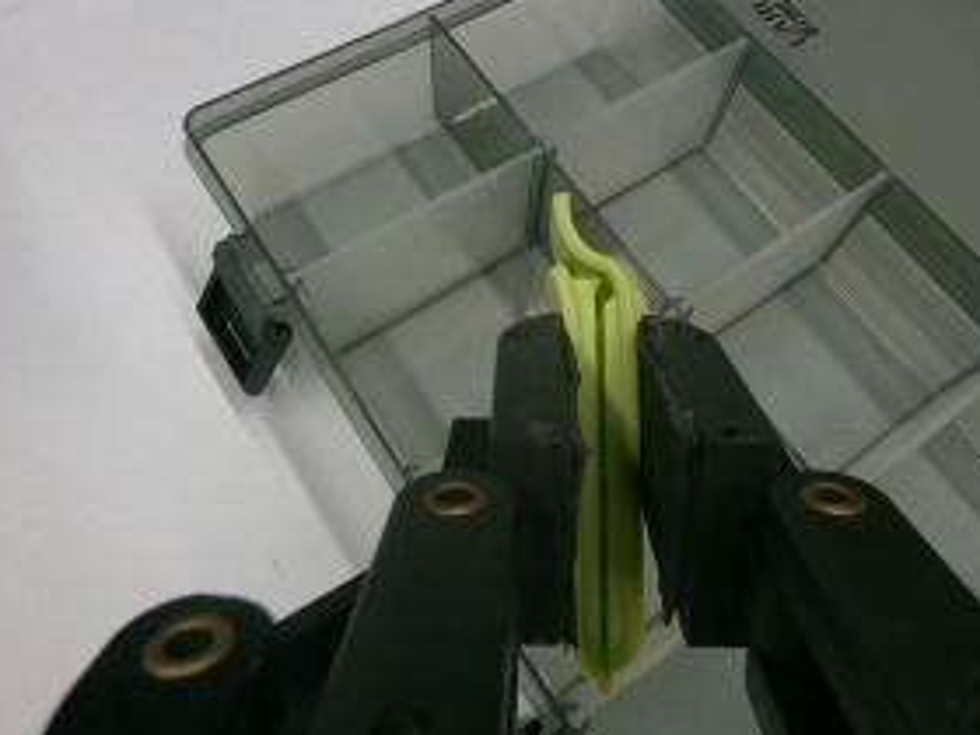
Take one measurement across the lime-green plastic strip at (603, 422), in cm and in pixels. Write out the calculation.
Real size ≈ 4.7 cm
Endpoints: (592, 251), (619, 667)
Size in pixels = √((619 - 592)² + (667 - 251)²) = 417 px
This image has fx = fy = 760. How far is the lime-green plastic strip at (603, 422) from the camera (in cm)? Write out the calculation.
Depth = focal length · real size / size in pixels = 760 · 4.7 / 417 = 8.6 cm
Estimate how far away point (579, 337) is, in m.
0.092
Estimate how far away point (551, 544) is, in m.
0.074
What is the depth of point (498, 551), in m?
0.062
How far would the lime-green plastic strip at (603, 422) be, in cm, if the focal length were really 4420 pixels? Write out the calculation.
Depth = focal length · real size / size in pixels = 4420 · 4.7 / 417 = 49.8 cm
